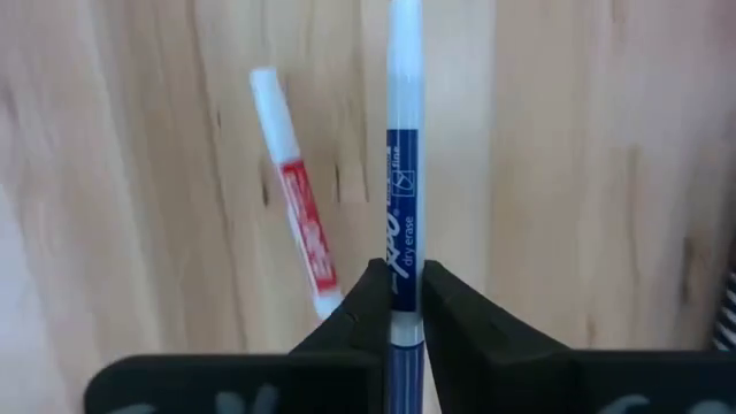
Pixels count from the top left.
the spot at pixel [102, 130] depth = 0.127 m
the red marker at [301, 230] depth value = 0.137 m
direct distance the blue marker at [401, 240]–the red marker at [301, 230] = 0.056 m
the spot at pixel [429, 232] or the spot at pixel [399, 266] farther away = The spot at pixel [429, 232]
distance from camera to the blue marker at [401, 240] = 0.092 m
